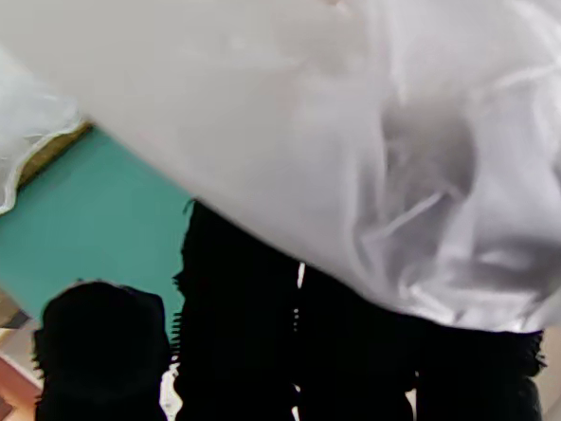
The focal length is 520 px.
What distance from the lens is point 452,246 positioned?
0.274ft

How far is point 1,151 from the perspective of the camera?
0.976 ft

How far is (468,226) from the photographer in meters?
0.083

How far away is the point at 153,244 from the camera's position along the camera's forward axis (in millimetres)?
371

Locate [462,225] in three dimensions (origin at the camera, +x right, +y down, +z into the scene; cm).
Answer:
(3.1, 0.2, 8.3)

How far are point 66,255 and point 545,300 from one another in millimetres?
335

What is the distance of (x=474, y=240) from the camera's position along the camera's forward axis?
3.28 inches

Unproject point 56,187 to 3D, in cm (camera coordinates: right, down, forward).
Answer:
(-14.7, -1.4, 37.2)

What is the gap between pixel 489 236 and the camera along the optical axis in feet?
0.273

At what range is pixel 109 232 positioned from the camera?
369 millimetres

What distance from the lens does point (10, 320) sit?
611 millimetres

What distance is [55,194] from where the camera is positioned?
371 mm

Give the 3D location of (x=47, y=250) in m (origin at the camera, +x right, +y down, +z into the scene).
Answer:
(-0.150, 0.028, 0.362)
